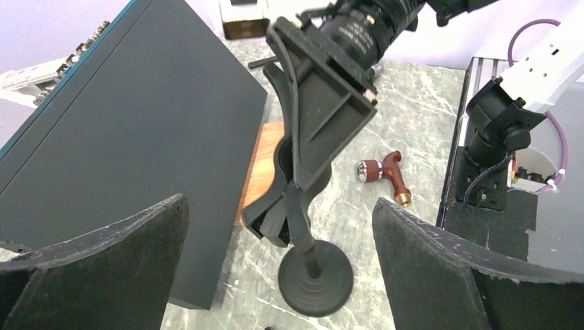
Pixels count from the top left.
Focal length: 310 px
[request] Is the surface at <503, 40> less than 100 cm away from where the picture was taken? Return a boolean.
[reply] true
